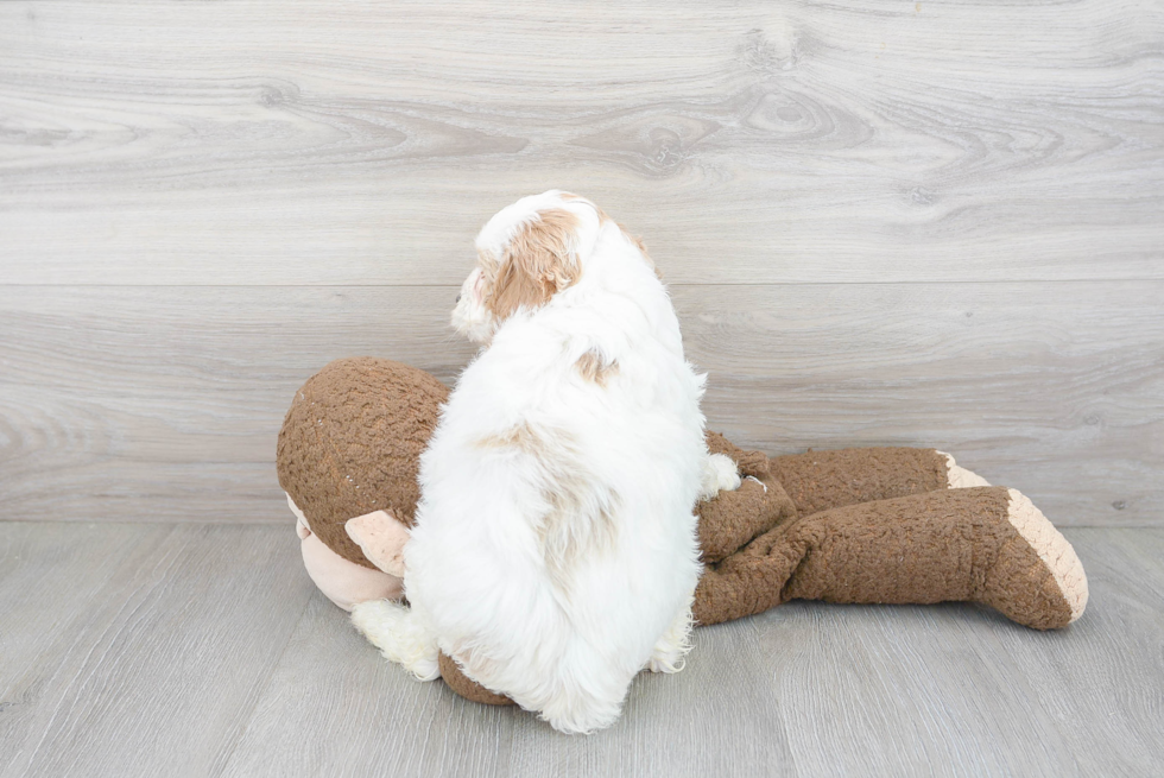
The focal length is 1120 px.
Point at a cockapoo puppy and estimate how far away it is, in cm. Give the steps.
Pixel: (557, 475)
Endpoints: (538, 708), (586, 200)
Size in the image = √((586 - 538)² + (708 - 200)²) = 510 px
Actual size ≈ 34.0 cm
Distance from the camera = focal length × actual size / size in the image = 1120 × 34.0 / 510 = 74.7 cm
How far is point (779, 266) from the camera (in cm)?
98.5
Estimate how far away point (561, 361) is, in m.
0.735
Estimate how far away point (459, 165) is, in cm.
95.8
